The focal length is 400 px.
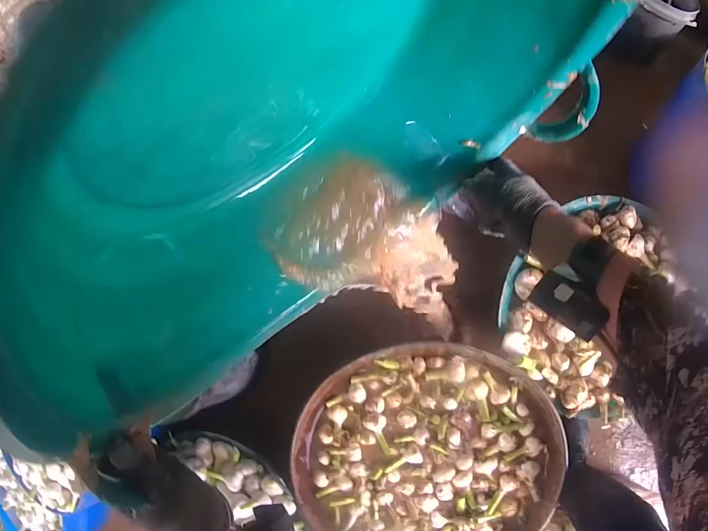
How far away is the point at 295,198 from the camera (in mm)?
500

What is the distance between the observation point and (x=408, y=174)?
19.74 inches

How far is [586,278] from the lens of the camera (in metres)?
0.302

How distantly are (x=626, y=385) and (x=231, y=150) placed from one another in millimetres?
444

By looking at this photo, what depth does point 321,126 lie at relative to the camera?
1.504 ft

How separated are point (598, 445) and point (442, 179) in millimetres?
913

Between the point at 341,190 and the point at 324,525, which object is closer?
the point at 341,190

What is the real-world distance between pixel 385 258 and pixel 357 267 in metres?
0.051

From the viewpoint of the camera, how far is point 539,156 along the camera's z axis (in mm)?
1043

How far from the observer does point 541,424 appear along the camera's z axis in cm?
79.4

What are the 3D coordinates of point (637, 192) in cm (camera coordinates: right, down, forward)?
(81.5, -20.4, 91.5)

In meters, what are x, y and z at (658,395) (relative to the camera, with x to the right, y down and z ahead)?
(0.221, 0.101, 0.216)

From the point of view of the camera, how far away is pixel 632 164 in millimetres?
951

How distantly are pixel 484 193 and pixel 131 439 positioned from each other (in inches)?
16.60

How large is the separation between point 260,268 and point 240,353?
10.9 cm

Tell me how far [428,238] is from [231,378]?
58.7cm

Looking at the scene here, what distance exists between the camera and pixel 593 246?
308 millimetres

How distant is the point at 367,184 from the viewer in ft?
1.675

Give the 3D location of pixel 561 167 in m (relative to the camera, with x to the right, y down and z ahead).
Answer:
(0.617, -0.292, 1.042)

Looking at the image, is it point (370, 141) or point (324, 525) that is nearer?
point (370, 141)
